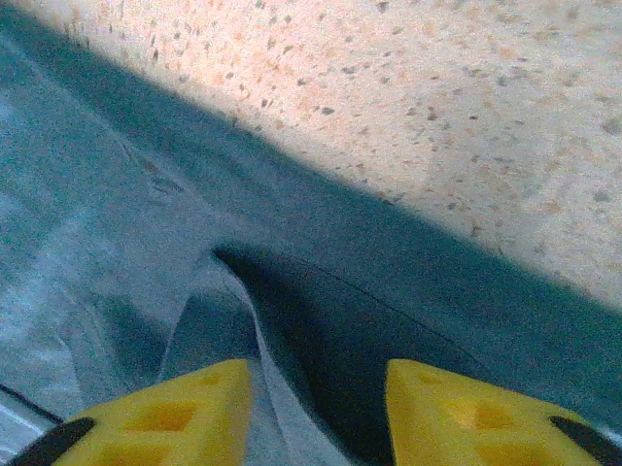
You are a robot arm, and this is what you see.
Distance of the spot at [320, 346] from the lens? 5.1 inches.
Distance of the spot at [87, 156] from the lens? 6.0 inches.
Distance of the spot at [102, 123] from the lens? 5.7 inches.
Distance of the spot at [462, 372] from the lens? 4.8 inches.
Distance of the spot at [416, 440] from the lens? 2.7 inches.
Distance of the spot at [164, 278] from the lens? 6.1 inches.
